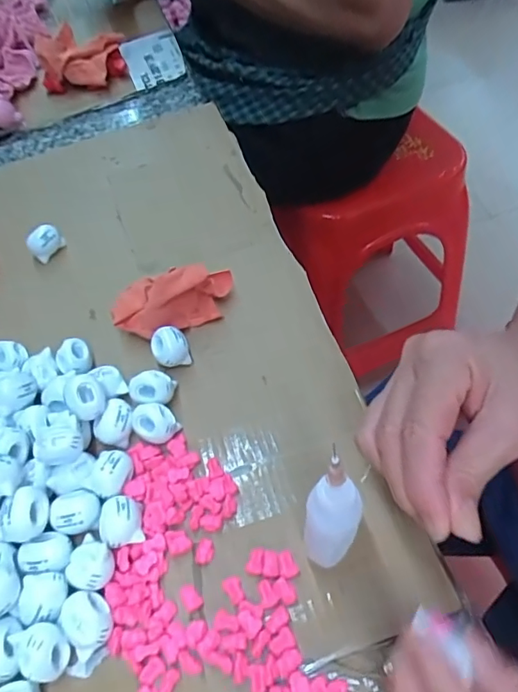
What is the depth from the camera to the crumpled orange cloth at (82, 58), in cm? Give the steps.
Opposite edges: (38, 58), (122, 58)
Real span parallel to the image plane ≈ 9.0 cm
Apparent span = 122 - 38 = 84 px
Focal length ≈ 510 px
Distance = focal length * real span / apparent span = 510 * 9.0 / 84 = 54.6 cm
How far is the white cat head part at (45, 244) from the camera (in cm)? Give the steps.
Opposite edges: (31, 255), (58, 230)
Real span parallel to the image plane ≈ 2.7 cm
Apparent span = sqrt((58 - 31)^2 + (255 - 230)^2) = 37 px
Distance = focal length * real span / apparent span = 510 * 2.7 / 37 = 37.2 cm
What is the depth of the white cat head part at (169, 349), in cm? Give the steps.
Opposite edges: (150, 347), (189, 347)
Real span parallel to the image plane ≈ 2.4 cm
Apparent span = 189 - 150 = 39 px
Distance = focal length * real span / apparent span = 510 * 2.4 / 39 = 31.4 cm
